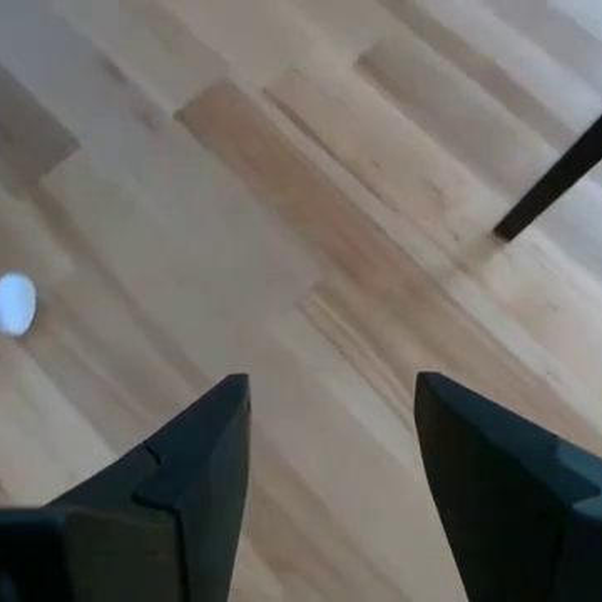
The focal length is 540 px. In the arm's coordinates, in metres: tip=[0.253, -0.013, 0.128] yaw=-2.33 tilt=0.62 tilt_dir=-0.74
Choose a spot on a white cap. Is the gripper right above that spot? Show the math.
White cap: at (14, 298)
Spot straight below the gripper: (318, 424)
Gap right in the picture: about -0.135 m
Gap up in the picture: about 0.054 m
Picture right, in the arm's axes = (cos(yaw), sin(yaw)) = (cos(-2.33), sin(-2.33)) = (-0.688, -0.725)
Picture up, in the arm's axes = (-sin(yaw), cos(yaw)) = (0.725, -0.688)
Move = gap right * picture right + gap up * picture up = -0.135 * (-0.688, -0.725) + 0.054 * (0.725, -0.688) = (0.132, 0.061) m
New position = tip + move = (0.253, -0.013) + (0.132, 0.061) = (0.385, 0.048) m
Distance to move = sqrt(0.132^2 + 0.061^2) = 0.145 m
Lined up (within 0.02 m)? 0.145 >= 0.02, so no
